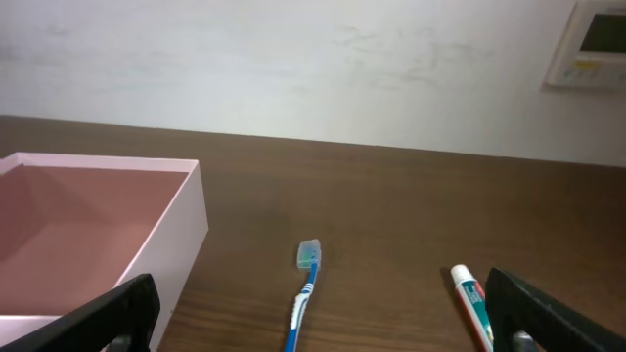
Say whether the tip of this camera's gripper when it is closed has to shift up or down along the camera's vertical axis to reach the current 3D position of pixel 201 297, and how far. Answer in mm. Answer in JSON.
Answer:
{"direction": "down", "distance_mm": 81}

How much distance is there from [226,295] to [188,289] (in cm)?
3.8

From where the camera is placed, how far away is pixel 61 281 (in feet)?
1.00

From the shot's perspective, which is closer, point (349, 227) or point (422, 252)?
point (422, 252)

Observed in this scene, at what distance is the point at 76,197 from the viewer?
36.0 centimetres

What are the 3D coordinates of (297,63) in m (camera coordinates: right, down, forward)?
(-0.022, -0.201, 0.570)

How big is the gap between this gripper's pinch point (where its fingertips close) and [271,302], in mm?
222

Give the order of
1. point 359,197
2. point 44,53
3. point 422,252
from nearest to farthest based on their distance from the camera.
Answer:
1. point 422,252
2. point 359,197
3. point 44,53

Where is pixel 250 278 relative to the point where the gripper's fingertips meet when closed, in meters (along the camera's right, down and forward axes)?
(-0.060, 0.070, 0.226)

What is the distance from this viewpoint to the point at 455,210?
44.1cm

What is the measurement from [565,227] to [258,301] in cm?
41.0

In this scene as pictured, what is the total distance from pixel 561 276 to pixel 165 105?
0.68 metres

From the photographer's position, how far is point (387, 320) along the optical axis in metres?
0.28

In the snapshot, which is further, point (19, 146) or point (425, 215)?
point (19, 146)

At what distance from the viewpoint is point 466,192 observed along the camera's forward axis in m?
0.48

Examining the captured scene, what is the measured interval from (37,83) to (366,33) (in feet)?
2.17

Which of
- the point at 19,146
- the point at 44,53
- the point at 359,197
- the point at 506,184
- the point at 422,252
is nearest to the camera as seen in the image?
the point at 422,252

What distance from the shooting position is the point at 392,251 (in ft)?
1.20

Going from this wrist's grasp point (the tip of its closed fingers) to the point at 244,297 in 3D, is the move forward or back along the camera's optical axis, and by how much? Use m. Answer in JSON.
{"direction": "forward", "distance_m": 0.205}

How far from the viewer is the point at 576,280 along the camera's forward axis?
0.34 metres

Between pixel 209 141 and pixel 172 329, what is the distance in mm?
399

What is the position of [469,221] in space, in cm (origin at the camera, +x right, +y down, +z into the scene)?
(21.2, 6.2, 42.0)

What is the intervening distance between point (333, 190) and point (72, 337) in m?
0.42

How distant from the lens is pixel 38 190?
0.35 m

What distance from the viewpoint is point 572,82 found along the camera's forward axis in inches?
20.48

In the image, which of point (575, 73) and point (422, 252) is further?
point (575, 73)

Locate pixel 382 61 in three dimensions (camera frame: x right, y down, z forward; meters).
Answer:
(0.127, -0.199, 0.551)
